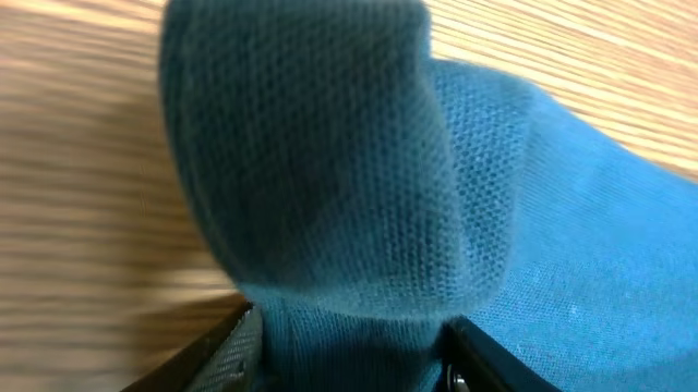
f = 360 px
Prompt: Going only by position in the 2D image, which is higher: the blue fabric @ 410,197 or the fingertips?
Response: The blue fabric @ 410,197.

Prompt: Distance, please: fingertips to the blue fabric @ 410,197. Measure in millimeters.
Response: 40 millimeters.

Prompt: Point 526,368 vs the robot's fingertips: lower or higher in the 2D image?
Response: Lower.

